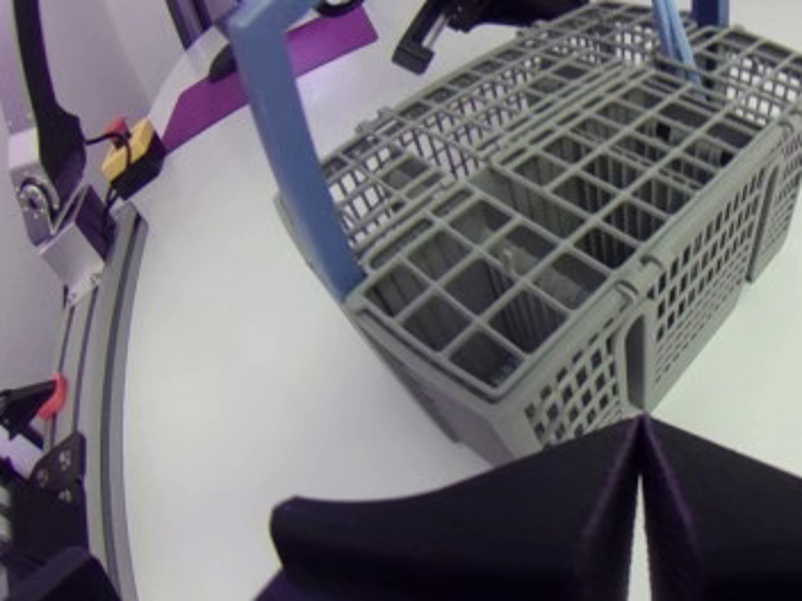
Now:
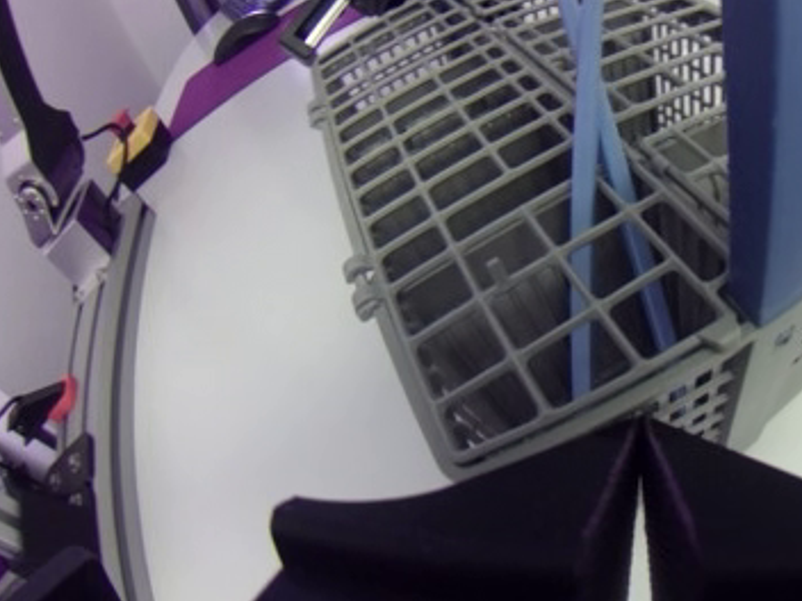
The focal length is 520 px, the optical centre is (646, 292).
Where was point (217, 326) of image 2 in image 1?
[211, 333]
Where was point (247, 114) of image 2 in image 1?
[244, 130]
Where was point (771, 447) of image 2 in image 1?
hidden
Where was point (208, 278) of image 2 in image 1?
[203, 286]
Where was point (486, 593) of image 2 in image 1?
on the gripper
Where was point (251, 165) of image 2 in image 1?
[248, 180]
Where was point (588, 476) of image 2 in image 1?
on the gripper
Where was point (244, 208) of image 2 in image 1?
[241, 222]
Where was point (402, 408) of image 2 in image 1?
[391, 419]
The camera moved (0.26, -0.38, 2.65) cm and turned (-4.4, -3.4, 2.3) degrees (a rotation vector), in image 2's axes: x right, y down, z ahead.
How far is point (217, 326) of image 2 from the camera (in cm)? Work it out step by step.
In image 1: (211, 333)
Lens distortion: too large to triangulate
Depth by eye ≈ 25.9 cm
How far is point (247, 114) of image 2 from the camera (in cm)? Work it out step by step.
In image 1: (244, 130)
Lens distortion: too large to triangulate
Depth by eye ≈ 41.0 cm
